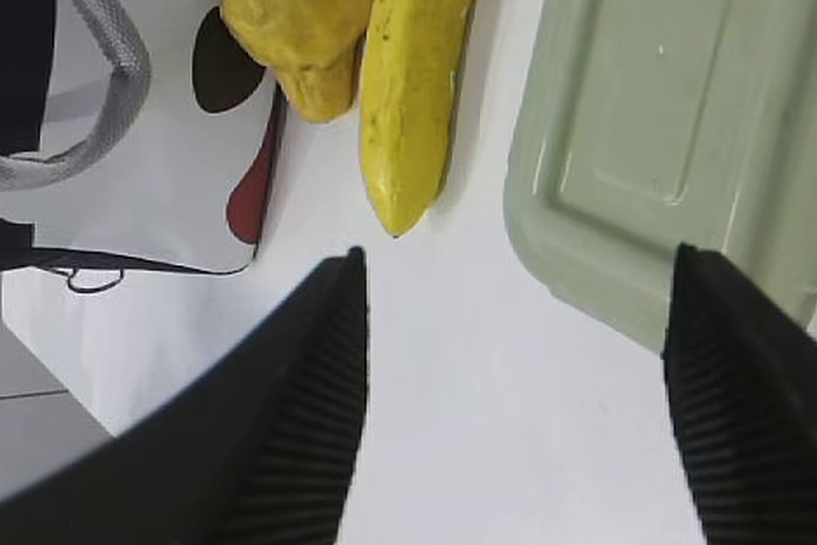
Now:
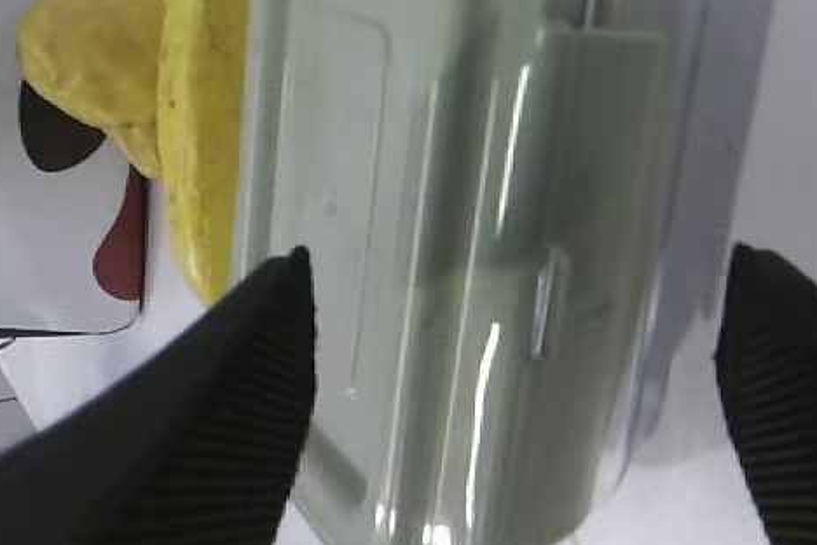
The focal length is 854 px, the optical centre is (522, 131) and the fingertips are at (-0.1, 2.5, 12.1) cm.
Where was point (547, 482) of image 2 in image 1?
out of view
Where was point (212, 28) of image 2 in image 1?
out of view
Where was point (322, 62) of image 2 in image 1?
out of view
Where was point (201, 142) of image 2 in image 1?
[408, 71]
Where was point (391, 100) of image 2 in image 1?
out of view
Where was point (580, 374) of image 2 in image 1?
out of view
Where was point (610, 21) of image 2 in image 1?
out of view
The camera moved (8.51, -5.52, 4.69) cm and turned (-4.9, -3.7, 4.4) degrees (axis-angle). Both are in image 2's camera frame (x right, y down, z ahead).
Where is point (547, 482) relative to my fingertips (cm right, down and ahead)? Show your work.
In image 1: out of view, so can't triangulate
Depth by eye ≈ 14.3 cm
Right of the camera = (x - centre x) * depth / focal length = (547 - 522) * 14.3 / 854 = 0.4 cm
Down from the camera = (y - centre y) * depth / focal length = (482 - 131) * 14.3 / 854 = 5.9 cm
From the fingertips = (right, down, depth) - fingertips = (0.4, 5.9, 14.3) - (-0.1, 2.5, 12.1) = (0.5, 3.4, 2.2) cm
Is that point where the fingertips would close? no
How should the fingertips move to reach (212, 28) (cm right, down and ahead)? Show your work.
In image 1: out of view, so can't triangulate
Depth by eye ≈ 29.1 cm
Right of the camera = (x - centre x) * depth / focal length = (212 - 522) * 29.1 / 854 = -10.6 cm
Down from the camera = (y - centre y) * depth / focal length = (28 - 131) * 29.1 / 854 = -3.5 cm
From the fingertips = (right, down, depth) - fingertips = (-10.6, -3.5, 29.1) - (-0.1, 2.5, 12.1) = (-10.5, -6.0, 17.0) cm
Is that point where the fingertips would close? no
